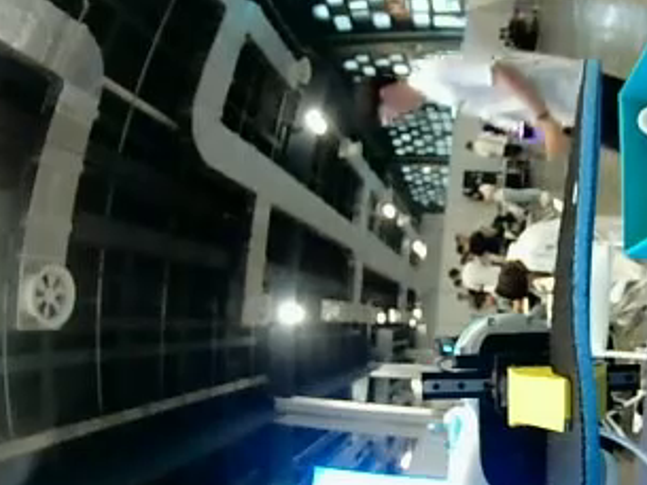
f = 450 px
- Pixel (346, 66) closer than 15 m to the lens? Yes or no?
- Yes.
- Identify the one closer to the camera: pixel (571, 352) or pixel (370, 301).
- Pixel (571, 352).
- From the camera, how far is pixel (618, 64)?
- About 3.01 m.
